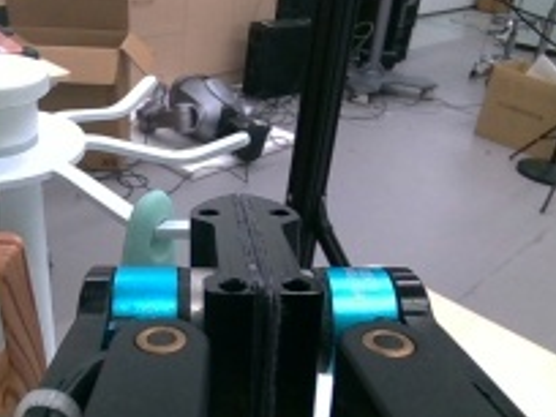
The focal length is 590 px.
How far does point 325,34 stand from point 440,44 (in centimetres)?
388.9

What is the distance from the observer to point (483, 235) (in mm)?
2329

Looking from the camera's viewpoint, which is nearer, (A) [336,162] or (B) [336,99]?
(B) [336,99]

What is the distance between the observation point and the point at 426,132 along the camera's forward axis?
3241 millimetres

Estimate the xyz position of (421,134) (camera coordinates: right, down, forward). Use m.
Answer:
(0.712, -0.376, 3.179)

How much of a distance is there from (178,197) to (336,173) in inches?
29.72

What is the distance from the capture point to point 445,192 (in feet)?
8.607

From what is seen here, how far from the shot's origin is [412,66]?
4348 millimetres

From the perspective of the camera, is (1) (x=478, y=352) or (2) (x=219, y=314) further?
(1) (x=478, y=352)

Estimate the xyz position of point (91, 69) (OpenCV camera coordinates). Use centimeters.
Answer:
(-69.8, -52.1, 213.0)

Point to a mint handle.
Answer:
(151, 230)

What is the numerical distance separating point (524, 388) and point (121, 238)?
1.511 meters

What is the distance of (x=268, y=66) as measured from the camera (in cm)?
329.0

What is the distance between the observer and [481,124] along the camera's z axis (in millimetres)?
3241

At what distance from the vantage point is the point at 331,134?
1.563 metres

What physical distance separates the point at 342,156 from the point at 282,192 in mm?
522

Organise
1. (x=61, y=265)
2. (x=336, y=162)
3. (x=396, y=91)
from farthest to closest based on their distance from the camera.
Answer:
(x=396, y=91) → (x=336, y=162) → (x=61, y=265)

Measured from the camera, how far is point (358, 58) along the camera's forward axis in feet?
12.733
